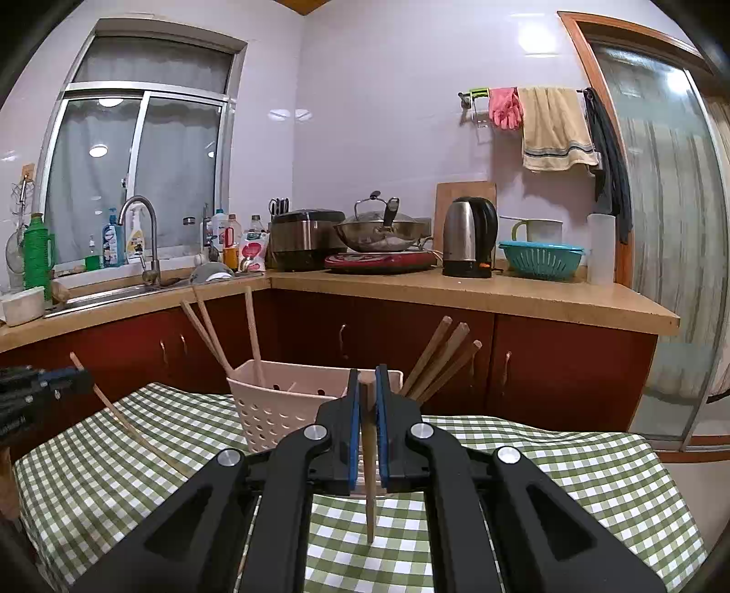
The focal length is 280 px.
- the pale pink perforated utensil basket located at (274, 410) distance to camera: 26.2 centimeters
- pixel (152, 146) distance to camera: 100.5 centimeters
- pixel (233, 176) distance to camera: 129.0 centimeters
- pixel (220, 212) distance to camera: 129.8 centimeters
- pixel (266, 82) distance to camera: 127.8 centimeters
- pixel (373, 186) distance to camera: 128.2 centimeters
